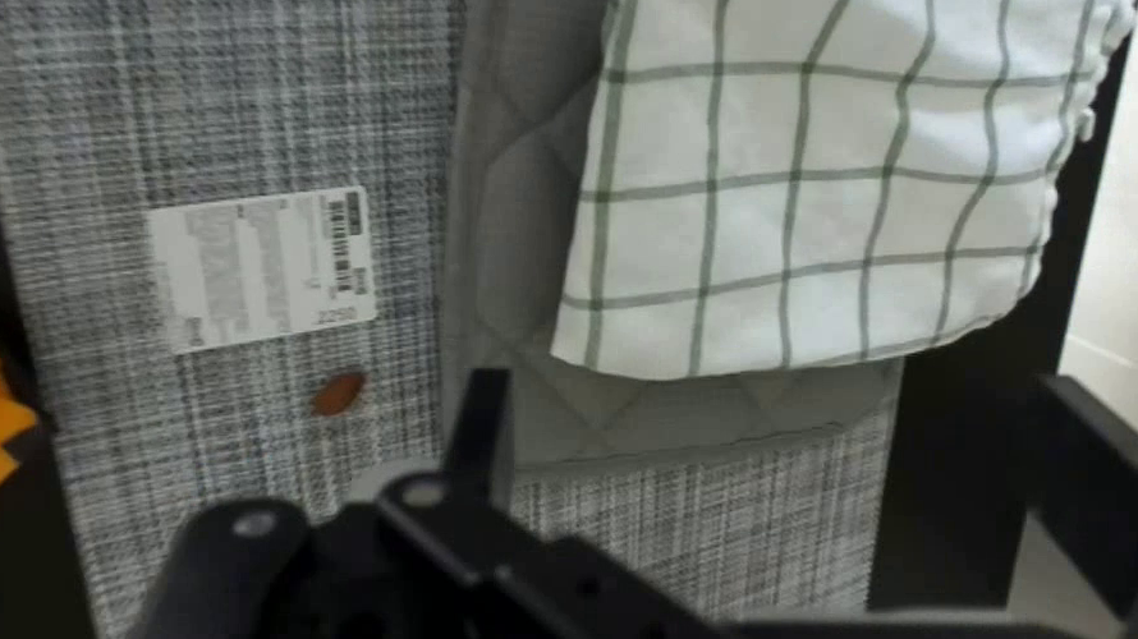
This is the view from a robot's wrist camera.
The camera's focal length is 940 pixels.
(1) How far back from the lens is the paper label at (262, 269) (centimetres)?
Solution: around 27.2 cm
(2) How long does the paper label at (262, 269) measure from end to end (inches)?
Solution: around 2.4 in
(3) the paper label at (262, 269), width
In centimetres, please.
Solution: around 4.3 cm
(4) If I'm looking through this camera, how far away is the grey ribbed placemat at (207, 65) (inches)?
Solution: around 9.7 in
